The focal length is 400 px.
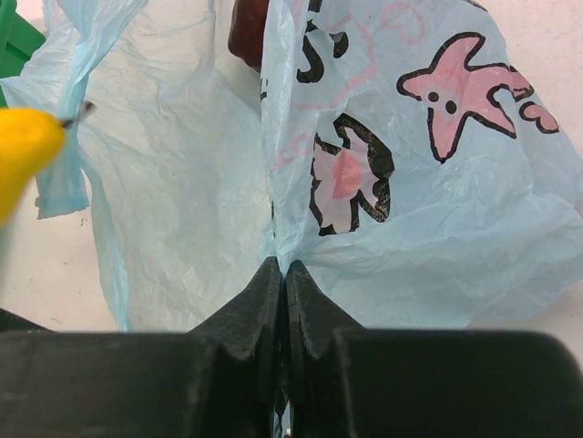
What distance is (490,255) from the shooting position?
0.563 feet

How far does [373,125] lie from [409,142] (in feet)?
0.055

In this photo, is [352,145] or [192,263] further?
[192,263]

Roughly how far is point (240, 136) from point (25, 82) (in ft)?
0.496

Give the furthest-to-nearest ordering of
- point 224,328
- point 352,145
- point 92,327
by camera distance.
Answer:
point 92,327 > point 352,145 > point 224,328

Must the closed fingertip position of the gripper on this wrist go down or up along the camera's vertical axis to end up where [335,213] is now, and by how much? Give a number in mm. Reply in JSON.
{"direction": "up", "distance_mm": 20}

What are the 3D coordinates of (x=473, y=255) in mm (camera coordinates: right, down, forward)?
(78, 16, 169)

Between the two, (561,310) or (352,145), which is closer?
(352,145)

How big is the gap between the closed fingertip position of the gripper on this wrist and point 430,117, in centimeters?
8.6

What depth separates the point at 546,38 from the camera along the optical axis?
279mm

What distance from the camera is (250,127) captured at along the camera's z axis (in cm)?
32.9

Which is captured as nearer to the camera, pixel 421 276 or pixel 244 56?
pixel 421 276

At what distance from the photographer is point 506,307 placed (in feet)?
0.727

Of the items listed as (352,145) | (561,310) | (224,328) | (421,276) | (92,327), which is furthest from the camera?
(92,327)

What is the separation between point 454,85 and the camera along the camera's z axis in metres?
0.165

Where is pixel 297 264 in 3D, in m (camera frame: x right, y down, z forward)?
(0.002, 0.015, 0.131)

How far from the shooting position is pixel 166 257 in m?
0.308

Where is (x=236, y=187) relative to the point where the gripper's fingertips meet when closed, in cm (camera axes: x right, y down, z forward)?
(-4.1, -4.3, 17.2)

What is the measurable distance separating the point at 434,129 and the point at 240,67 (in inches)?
8.83

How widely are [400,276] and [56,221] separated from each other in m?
0.389

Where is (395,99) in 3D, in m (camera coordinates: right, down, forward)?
(0.042, -0.048, 0.157)

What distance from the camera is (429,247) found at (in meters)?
0.159

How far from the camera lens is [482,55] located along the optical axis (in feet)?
0.553

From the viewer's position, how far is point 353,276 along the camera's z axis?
155mm

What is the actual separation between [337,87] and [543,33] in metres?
0.229

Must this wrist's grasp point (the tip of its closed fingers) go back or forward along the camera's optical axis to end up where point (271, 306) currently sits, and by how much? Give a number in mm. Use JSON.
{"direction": "back", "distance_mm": 55}

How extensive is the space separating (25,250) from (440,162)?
0.440 m
